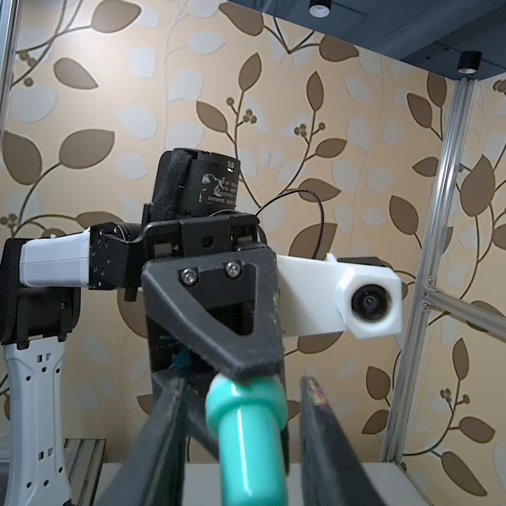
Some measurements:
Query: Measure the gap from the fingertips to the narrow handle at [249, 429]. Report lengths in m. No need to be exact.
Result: 0.01
